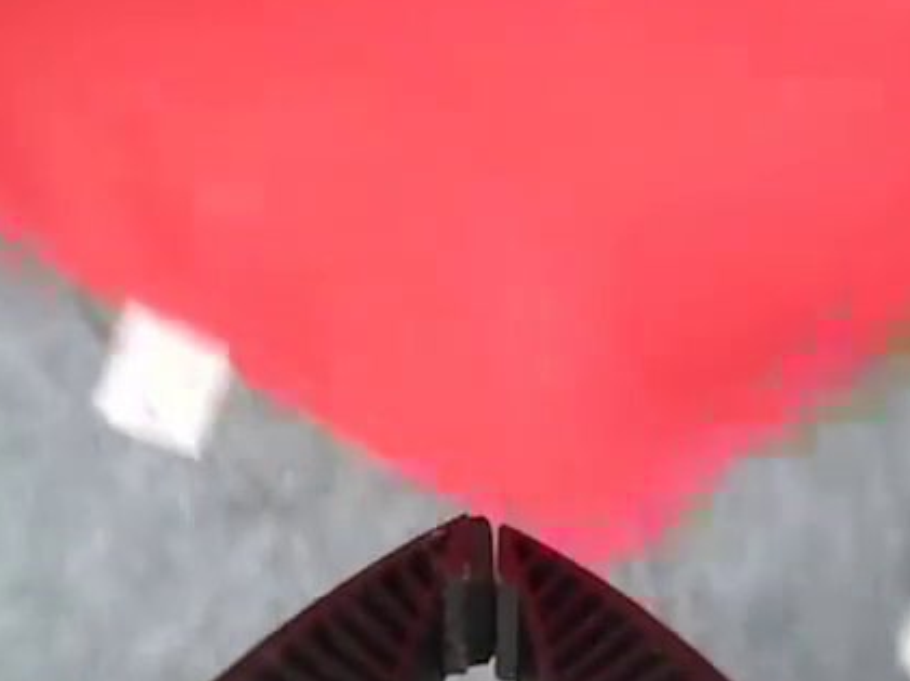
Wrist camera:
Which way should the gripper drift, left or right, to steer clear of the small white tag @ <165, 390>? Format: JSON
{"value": "right"}
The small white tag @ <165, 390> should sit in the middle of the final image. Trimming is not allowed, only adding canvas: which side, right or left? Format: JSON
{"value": "left"}
